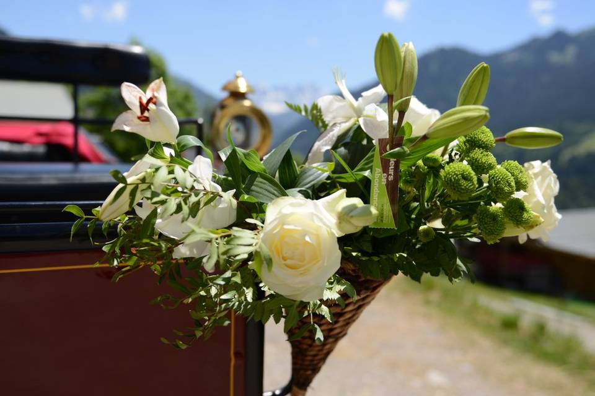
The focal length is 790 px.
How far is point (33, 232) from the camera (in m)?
0.898
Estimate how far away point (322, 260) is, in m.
0.709
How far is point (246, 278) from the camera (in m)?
0.758
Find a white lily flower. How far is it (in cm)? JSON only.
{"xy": [204, 216], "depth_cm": 76.1}
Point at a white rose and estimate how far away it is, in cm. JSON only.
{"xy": [302, 245], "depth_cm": 70.5}
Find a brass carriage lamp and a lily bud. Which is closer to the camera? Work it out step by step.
Brass carriage lamp: at (240, 119), depth: about 188.9 cm
Lily bud: at (407, 76), depth: about 78.8 cm
Depths: 78.8 < 188.9
Closer: lily bud
